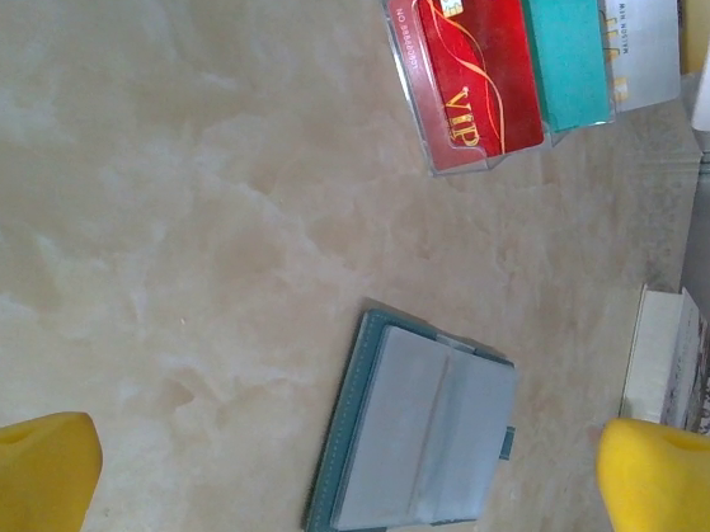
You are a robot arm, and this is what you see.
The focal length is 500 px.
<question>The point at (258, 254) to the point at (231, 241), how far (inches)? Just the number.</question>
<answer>0.5</answer>
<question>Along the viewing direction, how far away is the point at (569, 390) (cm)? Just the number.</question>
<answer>44.2</answer>
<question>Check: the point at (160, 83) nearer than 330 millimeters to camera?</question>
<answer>yes</answer>
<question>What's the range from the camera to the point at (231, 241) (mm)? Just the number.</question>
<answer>179</answer>
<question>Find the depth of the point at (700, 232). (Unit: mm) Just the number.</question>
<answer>800</answer>
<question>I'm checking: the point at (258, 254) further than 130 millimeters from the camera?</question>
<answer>yes</answer>
